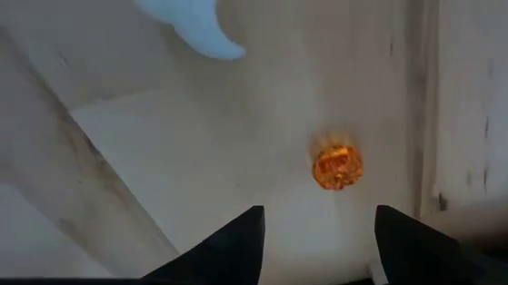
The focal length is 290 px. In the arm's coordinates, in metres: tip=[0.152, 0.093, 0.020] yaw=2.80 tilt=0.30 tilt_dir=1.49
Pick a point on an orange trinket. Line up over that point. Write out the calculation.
Orange trinket: at (338, 167)
Going straight down, the gripper lands at: (312, 163)
Error right in the picture ≈ 0.012 m
Error up in the picture ≈ -0.002 m
Picture right, in the arm's axes = (cos(yaw), sin(yaw)) = (cos(2.80), sin(2.80)) = (-0.942, 0.335)
Picture up, in the arm's axes = (-sin(yaw), cos(yaw)) = (-0.335, -0.942)
Move = error right * picture right + error up * picture up = 0.012 * (-0.942, 0.335) + (-0.002) * (-0.335, -0.942) = (-0.011, 0.006) m
New position = tip + move = (0.152, 0.093) + (-0.011, 0.006) = (0.141, 0.099) m
Length of the move = sqrt((-0.011)^2 + 0.006^2) = 0.013 m
Already lined up (within 0.02 m)? 0.013 < 0.02, so yes
